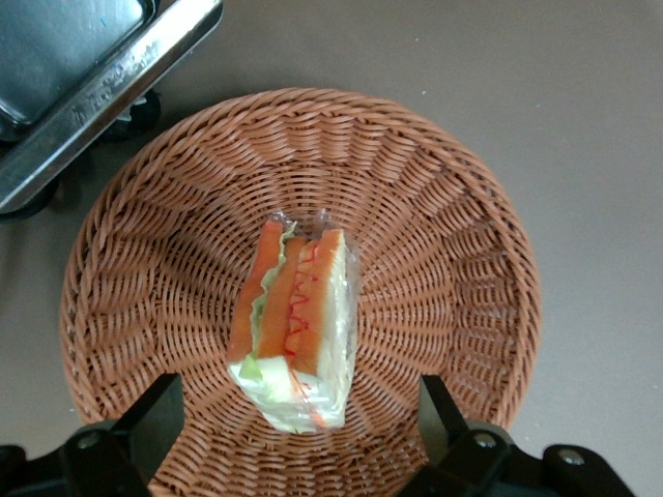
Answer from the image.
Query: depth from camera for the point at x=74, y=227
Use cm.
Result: about 27.3 centimeters
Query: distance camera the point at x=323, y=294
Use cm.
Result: about 20.1 centimeters
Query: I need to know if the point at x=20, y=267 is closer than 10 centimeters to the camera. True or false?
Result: false
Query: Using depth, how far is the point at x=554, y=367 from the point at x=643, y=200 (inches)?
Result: about 6.0 inches
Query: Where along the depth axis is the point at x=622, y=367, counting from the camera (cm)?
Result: about 33.7 centimeters
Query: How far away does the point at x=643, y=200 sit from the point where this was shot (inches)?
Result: about 12.5 inches
